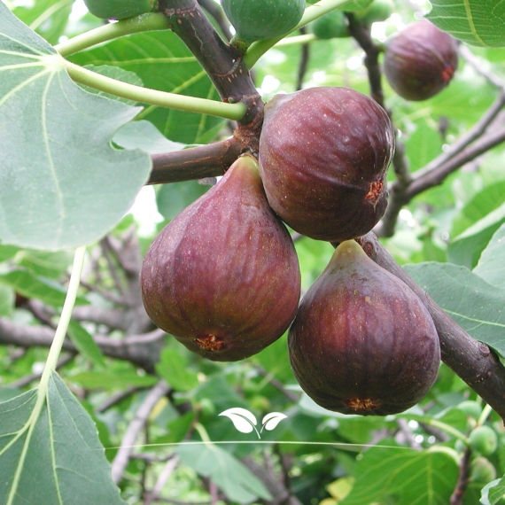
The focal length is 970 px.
depth reading for pixel (15,230): 27.0 cm.
camera range to the fig seen at (224,270): 29.5 cm.
depth at pixel (13,428): 34.0 cm.
depth at pixel (343,151): 29.9 cm.
pixel (232,185) distance to camera: 31.8 cm.
